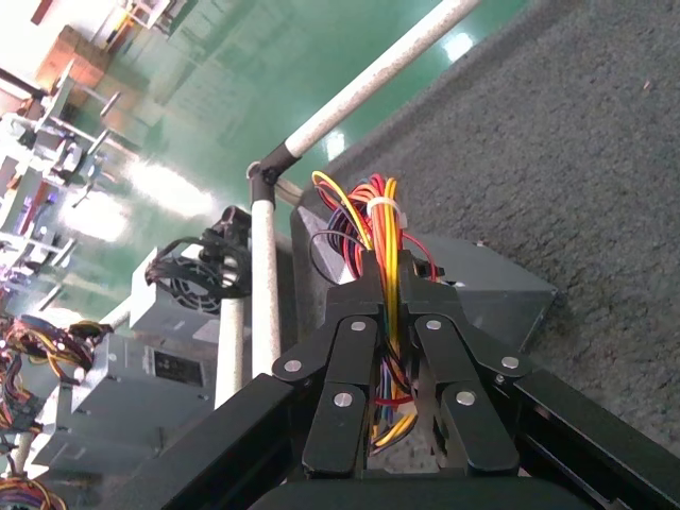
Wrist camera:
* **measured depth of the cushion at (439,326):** cushion not found
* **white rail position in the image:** (262,286)
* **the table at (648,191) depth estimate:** 34 cm
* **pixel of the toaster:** no toaster visible
